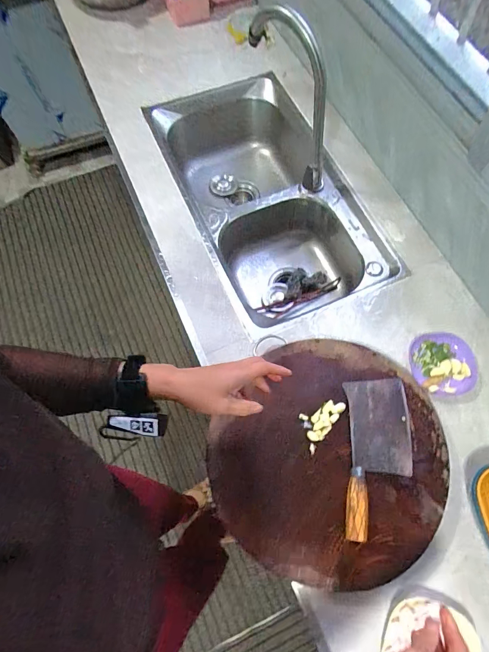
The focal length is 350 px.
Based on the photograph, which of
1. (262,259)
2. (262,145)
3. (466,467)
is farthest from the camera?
(262,145)

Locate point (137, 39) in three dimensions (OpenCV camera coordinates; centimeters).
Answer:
(-33.5, -91.8, 128.1)

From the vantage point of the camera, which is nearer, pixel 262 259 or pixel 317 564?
pixel 317 564

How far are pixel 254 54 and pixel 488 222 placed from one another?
3.150 feet

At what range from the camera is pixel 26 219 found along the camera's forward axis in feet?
7.51

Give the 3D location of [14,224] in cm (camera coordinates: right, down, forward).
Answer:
(-131.3, -56.7, 225.3)

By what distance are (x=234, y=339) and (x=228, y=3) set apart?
1220mm

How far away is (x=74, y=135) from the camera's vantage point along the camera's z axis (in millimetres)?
2054

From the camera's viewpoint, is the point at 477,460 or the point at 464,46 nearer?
the point at 477,460

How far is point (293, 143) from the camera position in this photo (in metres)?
1.20

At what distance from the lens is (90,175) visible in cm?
221.0

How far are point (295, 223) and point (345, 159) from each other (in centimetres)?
24.2

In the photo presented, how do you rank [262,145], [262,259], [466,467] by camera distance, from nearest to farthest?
[466,467], [262,259], [262,145]

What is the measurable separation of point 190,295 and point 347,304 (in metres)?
0.36

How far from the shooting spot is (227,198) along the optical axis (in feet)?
4.09

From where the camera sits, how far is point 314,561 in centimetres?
51.1

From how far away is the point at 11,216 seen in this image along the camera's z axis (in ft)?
7.41

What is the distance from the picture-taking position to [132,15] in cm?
127.9

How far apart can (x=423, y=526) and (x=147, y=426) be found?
18.22 inches

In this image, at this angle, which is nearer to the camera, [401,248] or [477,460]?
[477,460]

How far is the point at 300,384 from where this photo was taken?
63.8 cm

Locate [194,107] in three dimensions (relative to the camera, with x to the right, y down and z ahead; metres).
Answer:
(-0.141, -0.658, 1.173)

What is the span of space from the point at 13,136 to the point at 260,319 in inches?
86.34
